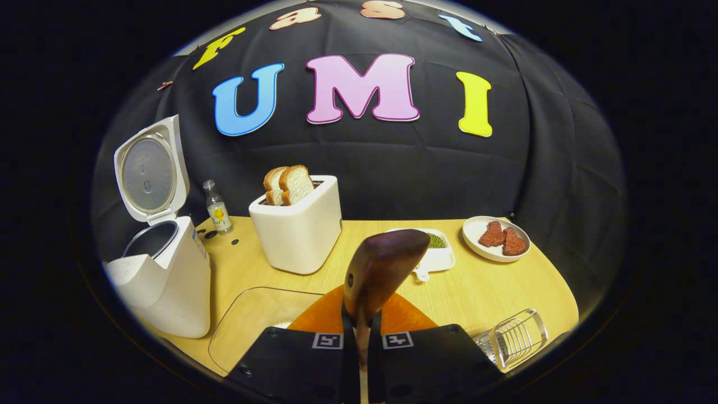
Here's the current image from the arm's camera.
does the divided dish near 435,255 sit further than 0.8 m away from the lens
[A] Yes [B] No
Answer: B
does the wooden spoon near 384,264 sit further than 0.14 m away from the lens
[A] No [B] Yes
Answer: A
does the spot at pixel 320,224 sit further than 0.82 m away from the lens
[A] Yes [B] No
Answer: B
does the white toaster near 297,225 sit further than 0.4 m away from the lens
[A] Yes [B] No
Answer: B
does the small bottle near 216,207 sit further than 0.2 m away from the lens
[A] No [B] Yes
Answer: B
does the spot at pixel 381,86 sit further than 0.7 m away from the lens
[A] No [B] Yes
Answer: A
